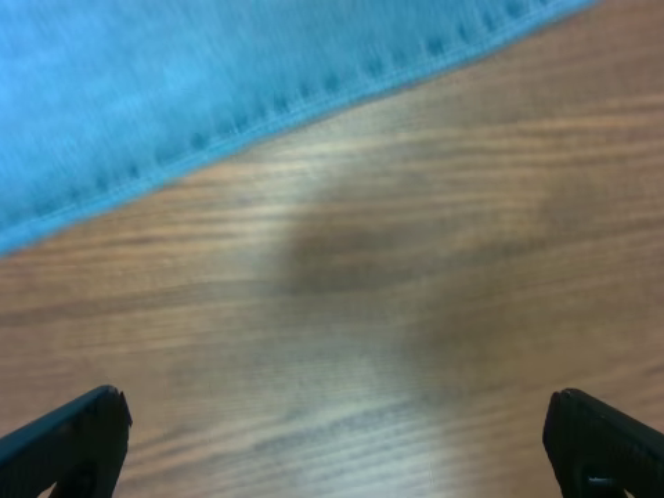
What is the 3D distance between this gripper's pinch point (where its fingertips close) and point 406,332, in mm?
192

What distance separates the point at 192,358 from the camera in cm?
28.5

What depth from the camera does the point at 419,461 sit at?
0.29 metres

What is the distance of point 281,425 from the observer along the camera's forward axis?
290 mm

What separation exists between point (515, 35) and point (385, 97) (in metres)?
0.08

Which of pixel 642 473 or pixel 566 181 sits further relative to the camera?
pixel 566 181

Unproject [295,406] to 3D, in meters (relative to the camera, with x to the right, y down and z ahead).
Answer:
(-0.023, 0.101, 0.288)

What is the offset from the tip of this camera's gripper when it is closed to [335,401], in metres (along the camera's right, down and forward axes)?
(0.002, 0.063, 0.192)

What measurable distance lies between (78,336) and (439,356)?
8.99 inches

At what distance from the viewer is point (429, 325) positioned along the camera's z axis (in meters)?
0.28

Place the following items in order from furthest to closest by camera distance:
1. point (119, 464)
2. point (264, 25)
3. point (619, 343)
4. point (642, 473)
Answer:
point (619, 343) → point (264, 25) → point (119, 464) → point (642, 473)

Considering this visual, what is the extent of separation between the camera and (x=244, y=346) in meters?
0.28

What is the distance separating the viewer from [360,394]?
286 millimetres

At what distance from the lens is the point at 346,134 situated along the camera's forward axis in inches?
10.44

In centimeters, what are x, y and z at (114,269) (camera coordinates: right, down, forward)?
(-13.5, 1.2, 27.8)

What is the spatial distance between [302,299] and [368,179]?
0.275ft

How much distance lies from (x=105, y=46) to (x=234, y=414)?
0.24 metres

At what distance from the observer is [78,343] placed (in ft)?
0.93

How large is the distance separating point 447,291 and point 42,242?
25.2 cm

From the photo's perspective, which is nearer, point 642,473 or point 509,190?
point 642,473

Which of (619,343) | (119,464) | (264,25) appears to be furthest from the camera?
(619,343)

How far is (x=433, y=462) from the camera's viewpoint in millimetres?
291

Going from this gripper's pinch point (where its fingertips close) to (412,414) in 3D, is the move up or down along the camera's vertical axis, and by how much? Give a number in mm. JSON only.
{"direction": "down", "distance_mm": 72}

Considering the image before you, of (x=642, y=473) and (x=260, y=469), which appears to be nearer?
(x=642, y=473)

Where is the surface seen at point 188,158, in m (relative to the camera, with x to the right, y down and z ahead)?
(-0.085, -0.054, 0.268)

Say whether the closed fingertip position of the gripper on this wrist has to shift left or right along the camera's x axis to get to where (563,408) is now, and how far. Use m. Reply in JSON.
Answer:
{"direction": "right", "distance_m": 0.045}

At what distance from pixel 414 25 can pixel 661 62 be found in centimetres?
14.6
